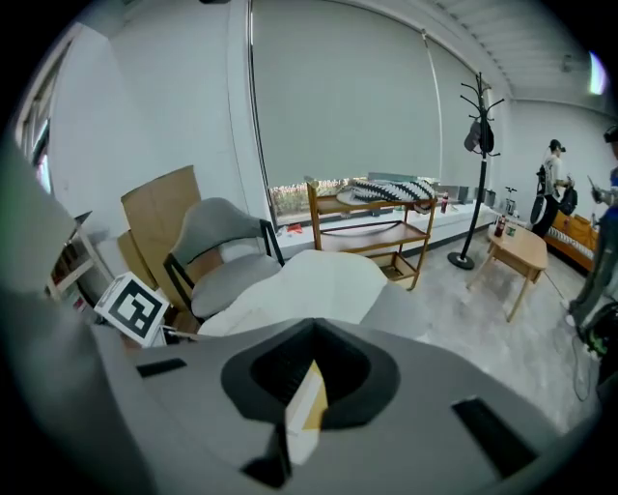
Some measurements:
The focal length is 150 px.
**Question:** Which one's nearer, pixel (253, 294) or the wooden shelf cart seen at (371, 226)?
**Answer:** Pixel (253, 294)

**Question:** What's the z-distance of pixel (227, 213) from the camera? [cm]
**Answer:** 74.7 centimeters

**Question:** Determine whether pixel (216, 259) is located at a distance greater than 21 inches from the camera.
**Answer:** Yes

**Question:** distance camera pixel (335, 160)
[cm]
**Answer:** 96.2 centimeters

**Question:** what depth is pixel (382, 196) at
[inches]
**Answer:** 23.5 inches

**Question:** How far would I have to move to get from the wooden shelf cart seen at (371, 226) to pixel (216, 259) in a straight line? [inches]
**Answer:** 41.8 inches

